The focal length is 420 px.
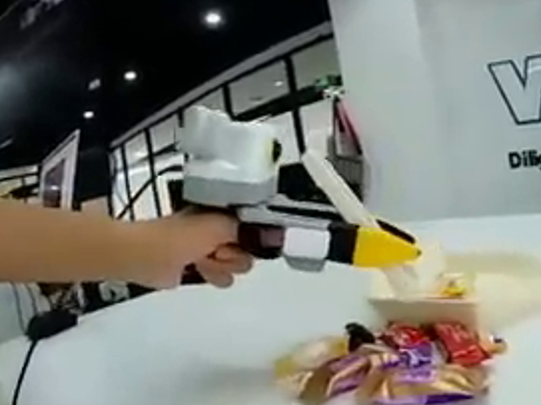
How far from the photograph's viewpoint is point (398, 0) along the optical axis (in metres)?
2.546

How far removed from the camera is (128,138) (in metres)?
5.977

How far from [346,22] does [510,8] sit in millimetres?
1161

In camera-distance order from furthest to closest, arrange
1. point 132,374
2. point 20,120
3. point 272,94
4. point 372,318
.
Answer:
1. point 272,94
2. point 20,120
3. point 372,318
4. point 132,374

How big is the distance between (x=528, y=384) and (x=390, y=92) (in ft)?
8.818

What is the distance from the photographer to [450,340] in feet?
0.943

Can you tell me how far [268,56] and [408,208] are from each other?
242.1cm

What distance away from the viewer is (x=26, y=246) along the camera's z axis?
273 mm

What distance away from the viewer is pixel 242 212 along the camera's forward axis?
0.987 feet

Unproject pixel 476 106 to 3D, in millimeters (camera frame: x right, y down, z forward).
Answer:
(1340, -679, 2525)

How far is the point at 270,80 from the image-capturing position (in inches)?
168.81

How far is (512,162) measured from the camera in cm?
240.3

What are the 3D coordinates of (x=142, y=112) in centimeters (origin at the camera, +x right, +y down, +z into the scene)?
(-181.1, -129.2, 567.7)

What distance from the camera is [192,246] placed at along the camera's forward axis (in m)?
0.318

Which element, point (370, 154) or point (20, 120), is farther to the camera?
point (370, 154)

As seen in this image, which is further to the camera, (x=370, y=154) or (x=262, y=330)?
(x=370, y=154)

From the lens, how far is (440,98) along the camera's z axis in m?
2.542

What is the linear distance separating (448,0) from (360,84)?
0.903m

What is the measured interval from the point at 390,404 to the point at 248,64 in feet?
14.904

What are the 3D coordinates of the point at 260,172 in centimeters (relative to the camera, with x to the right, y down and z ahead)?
(-0.7, -2.2, 30.8)

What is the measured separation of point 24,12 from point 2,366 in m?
0.793

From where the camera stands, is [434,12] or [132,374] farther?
[434,12]

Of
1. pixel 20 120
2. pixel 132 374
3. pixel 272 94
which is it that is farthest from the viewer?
pixel 272 94
